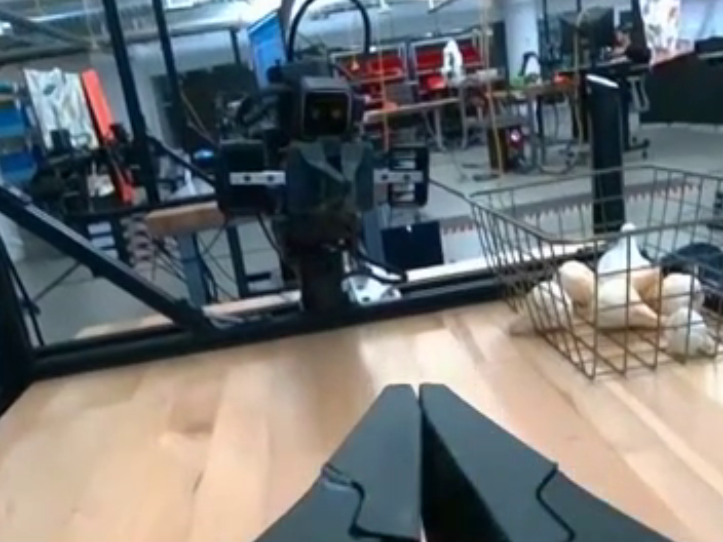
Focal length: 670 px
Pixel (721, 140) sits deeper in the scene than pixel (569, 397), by 4.56 meters.
